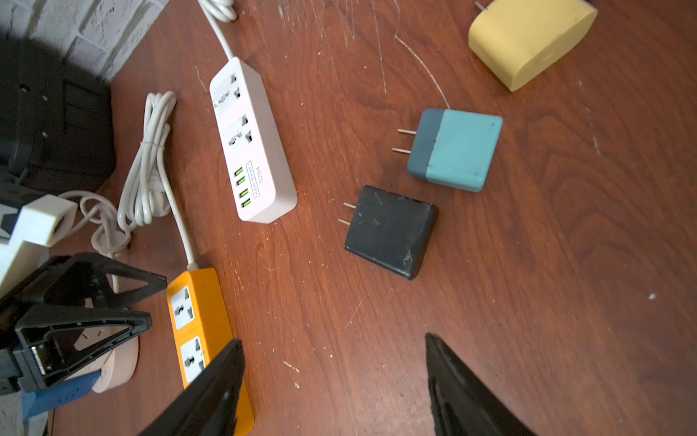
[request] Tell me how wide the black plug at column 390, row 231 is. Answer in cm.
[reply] 5.1 cm
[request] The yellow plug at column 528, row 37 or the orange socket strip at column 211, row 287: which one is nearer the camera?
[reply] The yellow plug
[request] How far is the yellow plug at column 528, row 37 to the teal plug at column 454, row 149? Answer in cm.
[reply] 6.4 cm
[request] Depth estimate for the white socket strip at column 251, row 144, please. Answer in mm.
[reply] 223 mm
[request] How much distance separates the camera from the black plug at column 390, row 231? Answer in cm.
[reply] 15.7 cm
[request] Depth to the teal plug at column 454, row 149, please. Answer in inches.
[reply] 5.7 in
